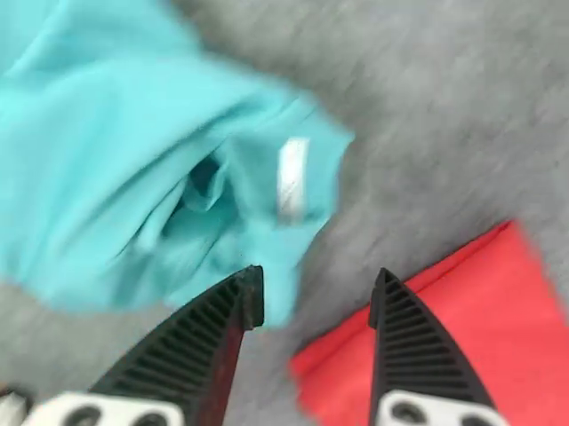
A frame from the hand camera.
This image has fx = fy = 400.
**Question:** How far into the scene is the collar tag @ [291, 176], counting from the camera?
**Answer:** 21.1 centimetres.

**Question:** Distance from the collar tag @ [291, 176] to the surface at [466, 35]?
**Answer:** 11.8 centimetres.

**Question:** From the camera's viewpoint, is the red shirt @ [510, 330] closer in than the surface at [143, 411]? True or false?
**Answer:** False.

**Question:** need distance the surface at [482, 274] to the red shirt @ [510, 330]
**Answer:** 4.5 centimetres.

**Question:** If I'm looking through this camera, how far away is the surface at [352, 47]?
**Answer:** 20.7 centimetres.

